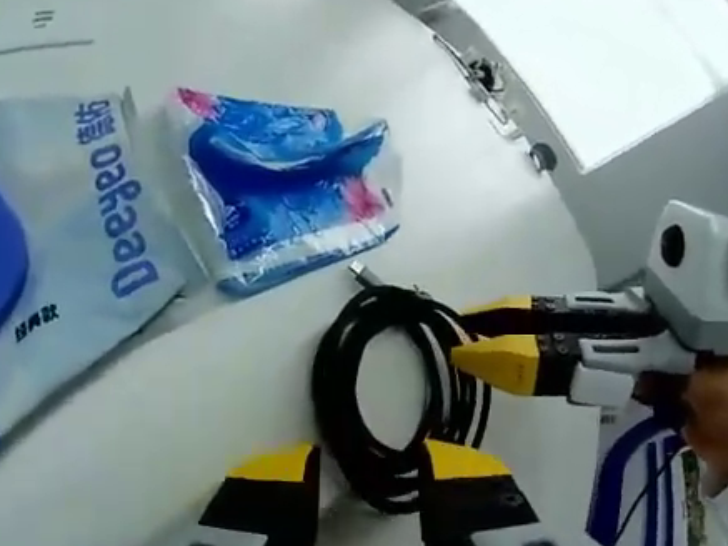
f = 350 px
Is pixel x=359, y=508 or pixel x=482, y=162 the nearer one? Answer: It's pixel x=359, y=508.
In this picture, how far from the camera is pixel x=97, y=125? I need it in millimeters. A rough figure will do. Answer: Maybe 97 mm.
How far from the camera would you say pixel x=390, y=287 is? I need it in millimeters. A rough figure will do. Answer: Looks like 177 mm.
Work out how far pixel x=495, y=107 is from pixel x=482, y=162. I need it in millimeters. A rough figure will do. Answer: Around 755 mm, point to point.
